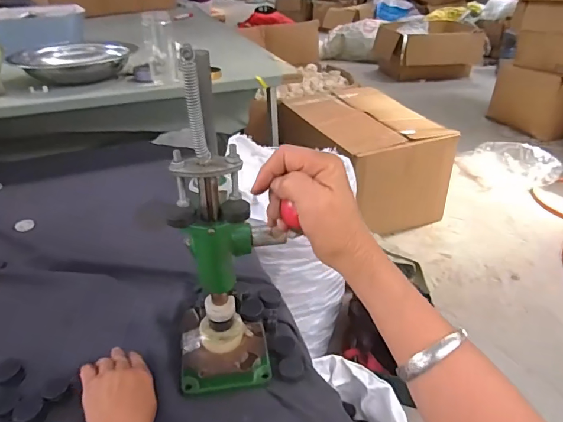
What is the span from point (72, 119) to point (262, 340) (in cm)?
84.6

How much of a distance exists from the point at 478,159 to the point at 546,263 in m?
0.646

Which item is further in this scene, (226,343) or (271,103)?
(271,103)

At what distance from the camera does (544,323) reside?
1.247m

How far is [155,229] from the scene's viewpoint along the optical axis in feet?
3.234

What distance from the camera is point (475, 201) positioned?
70.79 inches

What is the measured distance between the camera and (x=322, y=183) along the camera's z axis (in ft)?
1.047

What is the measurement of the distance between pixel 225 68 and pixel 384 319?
946 millimetres

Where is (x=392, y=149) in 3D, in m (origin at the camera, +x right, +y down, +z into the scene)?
(0.375, -0.206, 1.403)

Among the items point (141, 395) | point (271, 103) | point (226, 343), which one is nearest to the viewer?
point (141, 395)

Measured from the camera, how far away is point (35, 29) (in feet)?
4.345

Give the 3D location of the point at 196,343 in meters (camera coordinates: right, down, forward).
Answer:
(-0.113, 0.177, 0.555)

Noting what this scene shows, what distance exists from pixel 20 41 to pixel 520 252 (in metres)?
1.869

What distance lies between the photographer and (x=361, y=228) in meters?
0.324

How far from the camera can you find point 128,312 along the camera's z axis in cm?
63.4

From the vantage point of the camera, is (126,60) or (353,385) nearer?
(353,385)

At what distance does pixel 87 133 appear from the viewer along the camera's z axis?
1.139 m

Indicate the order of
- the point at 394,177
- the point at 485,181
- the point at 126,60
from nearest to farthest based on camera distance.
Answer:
the point at 126,60
the point at 394,177
the point at 485,181

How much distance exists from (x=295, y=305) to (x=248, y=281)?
1.129 ft

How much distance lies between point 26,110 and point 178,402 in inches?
33.00

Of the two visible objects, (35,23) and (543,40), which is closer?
(35,23)

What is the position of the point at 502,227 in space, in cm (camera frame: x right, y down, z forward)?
(89.5, 6.6, 168.3)

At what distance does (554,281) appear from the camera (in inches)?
56.50
